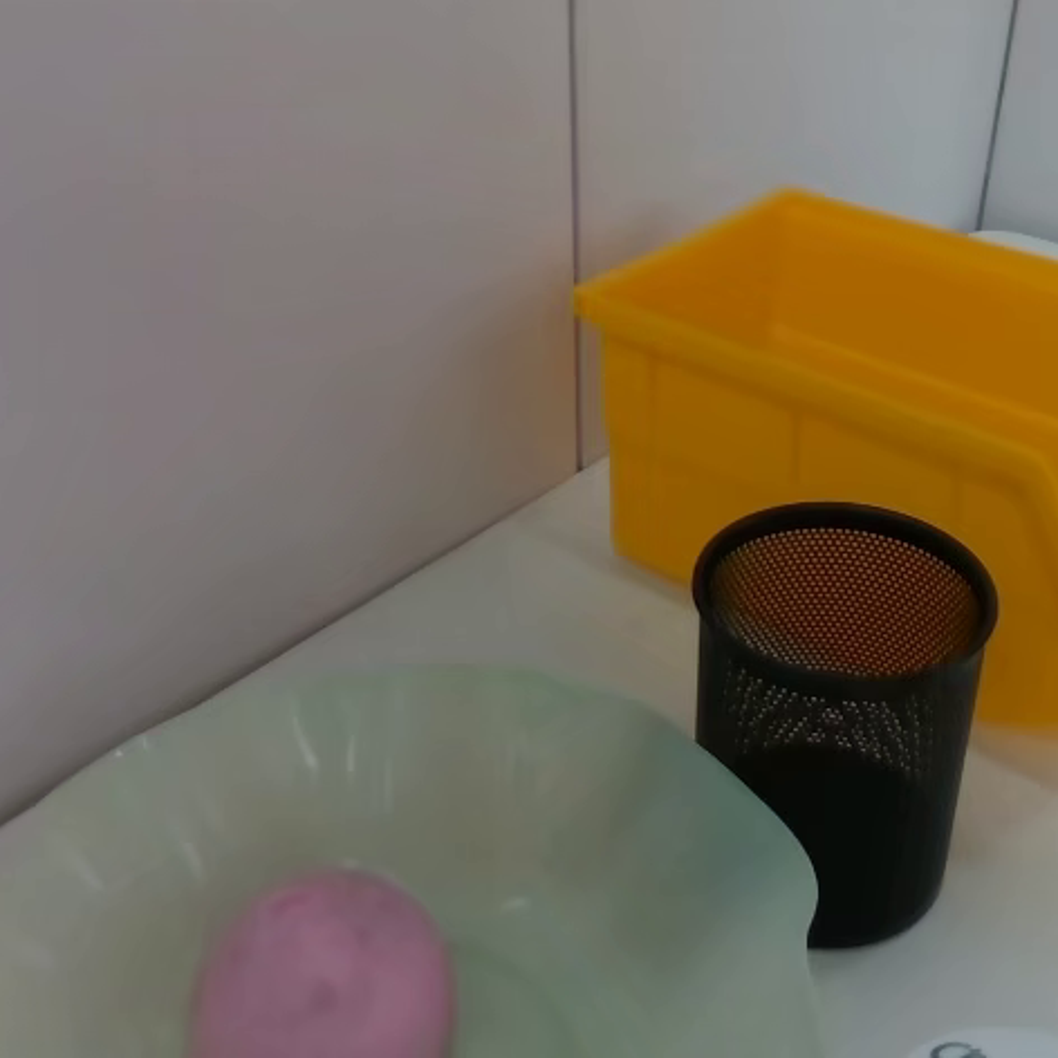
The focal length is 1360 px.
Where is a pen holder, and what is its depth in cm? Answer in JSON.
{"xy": [843, 700], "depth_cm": 34.5}
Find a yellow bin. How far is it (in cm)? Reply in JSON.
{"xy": [929, 431], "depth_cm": 41.7}
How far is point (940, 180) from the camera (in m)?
0.822
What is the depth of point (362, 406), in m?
0.490
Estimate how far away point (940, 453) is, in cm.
42.2
